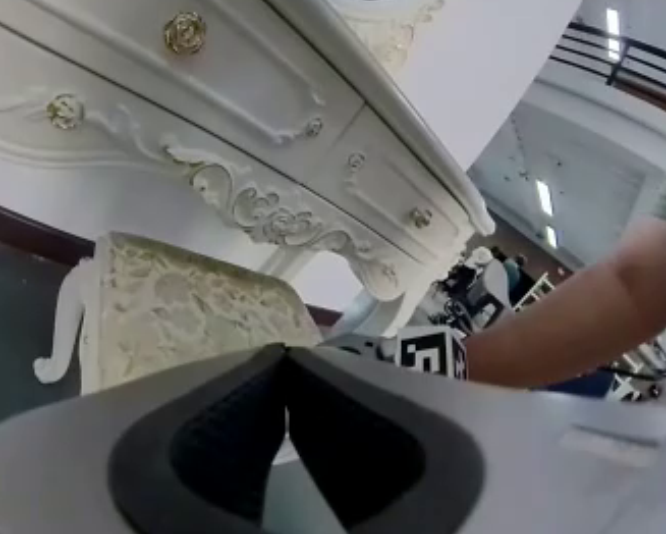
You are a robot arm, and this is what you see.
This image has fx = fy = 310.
Which has the larger distance to the camera, the point at (x=316, y=107) or the point at (x=544, y=43)? Answer in a sentence.
The more distant is the point at (x=544, y=43).

How far from the camera would you say the point at (x=19, y=384) is? A rough figure will do. Answer in a sentence.
I'd say 440 mm.

What's the 3D distance the point at (x=316, y=107) to the point at (x=353, y=186)? A rough figure will do. Tell me briefly.
Looks like 130 mm.

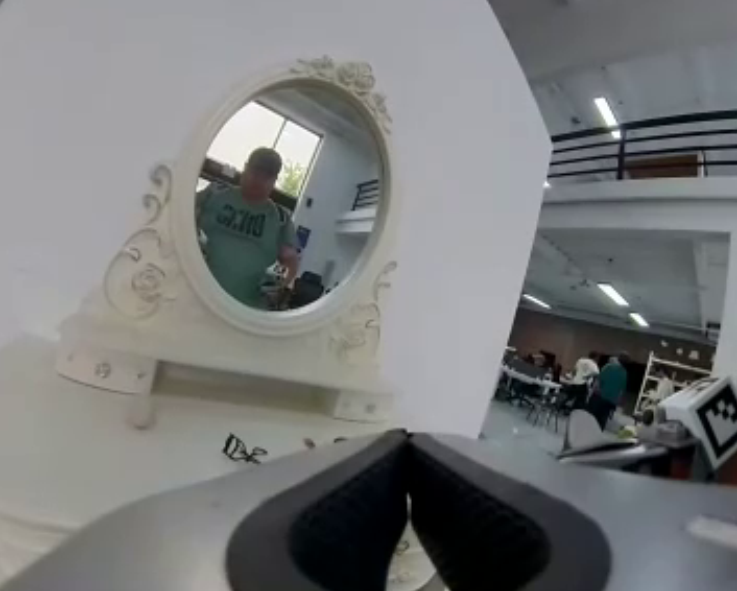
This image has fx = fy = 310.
Which has the larger distance to the camera, the point at (x=552, y=239) or the point at (x=604, y=232)? Answer in a sentence.
The more distant is the point at (x=552, y=239).

How far from the camera would you say the point at (x=399, y=437) is? A rough figure will do. Answer in a sentence.
I'd say 103 mm.

What's the 3D distance the point at (x=445, y=67) to the point at (x=180, y=475)? A rough figure will do. Tell me briefly.
Looks like 1226 mm.

